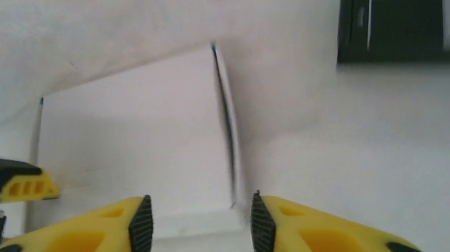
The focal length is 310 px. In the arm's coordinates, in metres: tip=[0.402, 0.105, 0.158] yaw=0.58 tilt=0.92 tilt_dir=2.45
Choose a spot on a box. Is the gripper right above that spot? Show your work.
Box: at (149, 129)
Where the gripper would land: (276, 221)
Gap right in the picture ~ -0.092 m
Gap up in the picture ~ 0.072 m
Picture right, in the arm's axes = (cos(yaw), sin(yaw)) = (cos(0.58), sin(0.58)) = (0.836, 0.548)
Picture up, in the arm's axes = (-sin(yaw), cos(yaw)) = (-0.548, 0.836)
Move = gap right * picture right + gap up * picture up = -0.092 * (0.836, 0.548) + 0.072 * (-0.548, 0.836) = (-0.116, 0.010) m
Target = tip + move = (0.402, 0.105) + (-0.116, 0.010) = (0.286, 0.115) m
Length of the move = sqrt((-0.116)**2 + 0.010**2) = 0.116 m
Lined up (within 0.02 m)? 0.116 >= 0.02, so no
